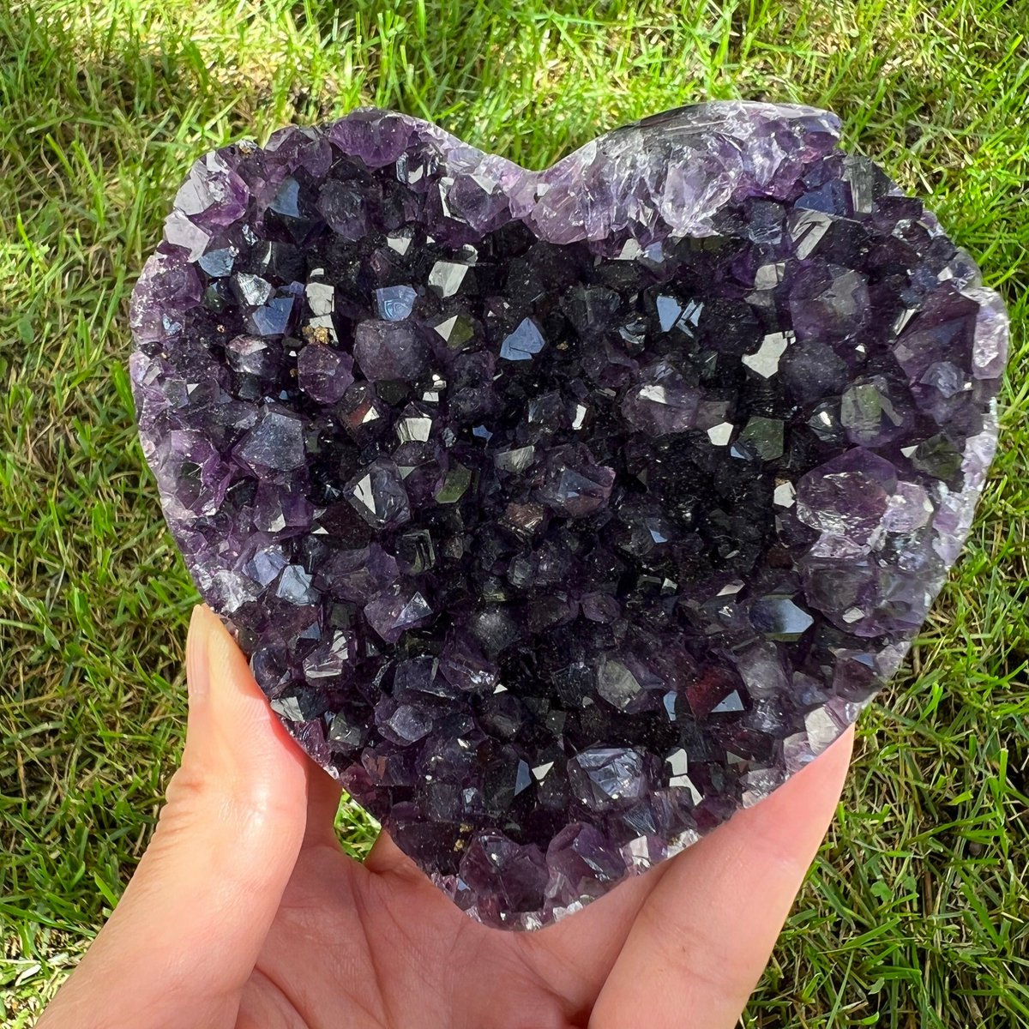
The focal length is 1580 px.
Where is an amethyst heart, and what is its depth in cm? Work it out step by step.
Pixel: (564, 467)
Edges: (150, 461), (983, 473)
Span in pixels = √((983 − 150)² + (473 − 461)²) = 833 px
True span ≈ 10.8 cm
Distance from the camera = focal length × true span ÷ span in pixels = 1580 × 10.8 ÷ 833 = 20.5 cm
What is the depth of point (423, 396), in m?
0.204
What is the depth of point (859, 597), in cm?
19.8
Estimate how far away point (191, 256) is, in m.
0.212
